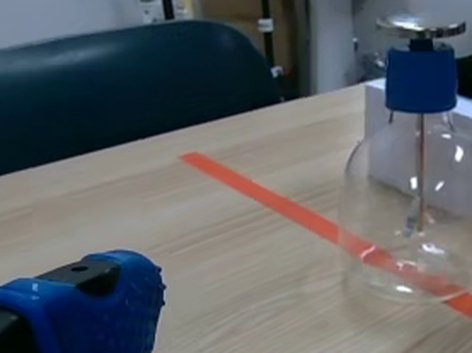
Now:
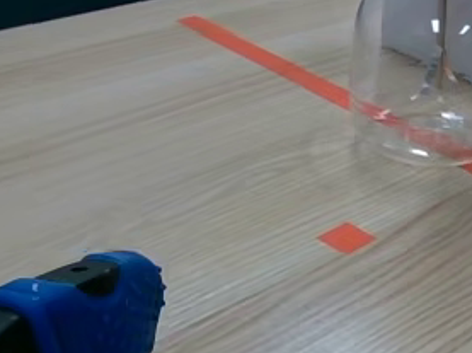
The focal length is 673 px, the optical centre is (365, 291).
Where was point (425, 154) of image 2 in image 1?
[409, 290]
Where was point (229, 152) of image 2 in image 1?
[230, 291]
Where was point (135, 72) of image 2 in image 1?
[142, 211]
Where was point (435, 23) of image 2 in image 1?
[413, 180]
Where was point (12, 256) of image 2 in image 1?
out of view
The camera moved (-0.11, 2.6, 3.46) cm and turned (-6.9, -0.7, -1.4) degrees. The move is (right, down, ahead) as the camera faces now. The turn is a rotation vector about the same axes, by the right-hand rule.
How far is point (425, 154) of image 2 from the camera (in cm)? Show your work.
Match in image 1: (409, 290)
Lens distortion: small
With the camera's turn undone = (409, 290) rotated by (6.9, 0.7, 1.4) degrees = (419, 210)
Parallax in y = 210 - 154 = 56 px
Pixels from centre = 210 - 291 = -81 px
Depth = (focal length * move down - pixels from centre * move ahead) / parallax = (673 * 2.6 - (-81) * 3.46) / 56 = (1749.8 - (-280.26)) / 56 = 2030.06 / 56 = 36.3 cm
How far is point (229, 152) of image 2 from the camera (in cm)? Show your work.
Match in image 1: (230, 291)
Lens distortion: small
With the camera's turn undone = (230, 291) rotated by (6.9, 0.7, 1.4) degrees = (239, 206)
Parallax in y = 206 - 152 = 54 px
Pixels from centre = 206 - 291 = -85 px
Depth = (focal length * move down - pixels from centre * move ahead) / parallax = (673 * 2.6 - (-85) * 3.46) / 54 = (1749.8 - (-294.1)) / 54 = 2043.9 / 54 = 37.9 cm
